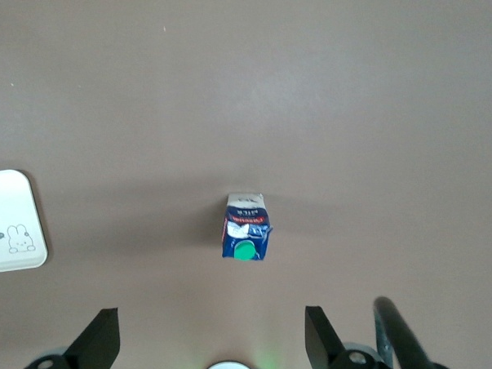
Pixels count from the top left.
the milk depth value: 19.3 inches
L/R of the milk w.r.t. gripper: right
